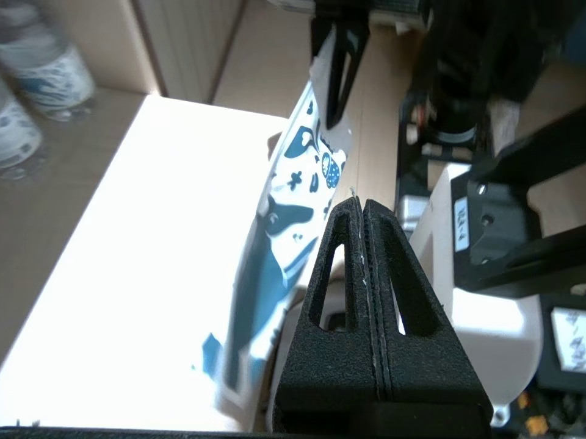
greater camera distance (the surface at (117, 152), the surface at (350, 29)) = surface at (117, 152)
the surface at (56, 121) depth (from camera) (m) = 0.492
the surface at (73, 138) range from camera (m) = 0.480
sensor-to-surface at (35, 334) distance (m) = 0.366
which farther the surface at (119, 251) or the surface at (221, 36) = surface at (221, 36)
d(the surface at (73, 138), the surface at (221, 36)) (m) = 1.249
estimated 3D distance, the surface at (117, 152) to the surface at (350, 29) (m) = 0.334
